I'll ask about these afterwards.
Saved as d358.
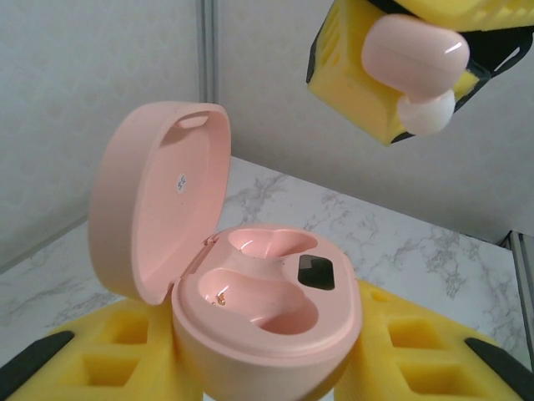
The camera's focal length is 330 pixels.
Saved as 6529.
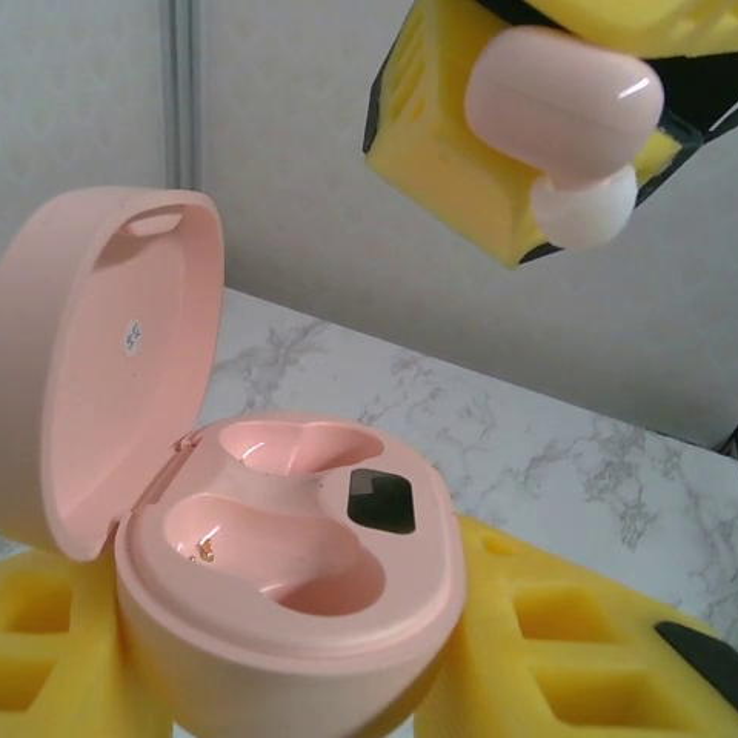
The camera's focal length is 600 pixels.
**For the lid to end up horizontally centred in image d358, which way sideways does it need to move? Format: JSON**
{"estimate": "right"}

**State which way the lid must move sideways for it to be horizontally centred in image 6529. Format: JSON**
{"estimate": "right"}

